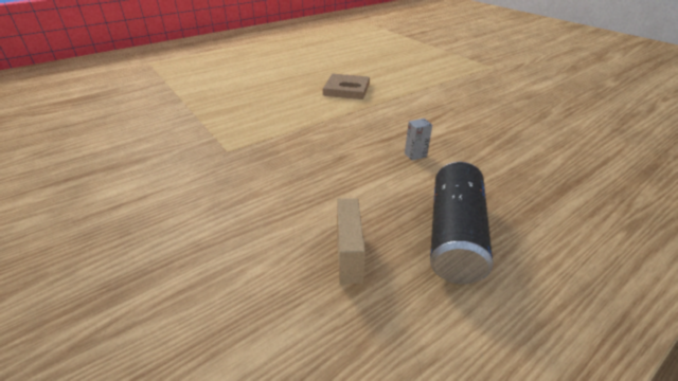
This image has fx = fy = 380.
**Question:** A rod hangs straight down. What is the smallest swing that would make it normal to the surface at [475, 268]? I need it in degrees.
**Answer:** 90

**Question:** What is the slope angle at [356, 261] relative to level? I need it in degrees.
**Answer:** 90

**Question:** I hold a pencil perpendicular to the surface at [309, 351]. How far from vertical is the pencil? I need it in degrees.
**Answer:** 0

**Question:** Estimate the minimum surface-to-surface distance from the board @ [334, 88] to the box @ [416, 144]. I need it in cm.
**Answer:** 18

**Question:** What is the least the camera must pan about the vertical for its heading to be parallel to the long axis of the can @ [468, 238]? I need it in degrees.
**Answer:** 13

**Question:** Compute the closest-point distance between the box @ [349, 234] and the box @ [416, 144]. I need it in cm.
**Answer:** 15

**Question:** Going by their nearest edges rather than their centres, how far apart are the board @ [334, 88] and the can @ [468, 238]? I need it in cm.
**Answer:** 28

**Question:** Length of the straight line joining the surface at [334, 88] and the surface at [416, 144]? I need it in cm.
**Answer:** 23

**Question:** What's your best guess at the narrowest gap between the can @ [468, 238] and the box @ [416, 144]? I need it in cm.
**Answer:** 7

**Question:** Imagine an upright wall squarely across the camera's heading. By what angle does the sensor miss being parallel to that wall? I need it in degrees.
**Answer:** 38

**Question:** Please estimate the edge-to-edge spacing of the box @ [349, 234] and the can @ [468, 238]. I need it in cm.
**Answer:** 6

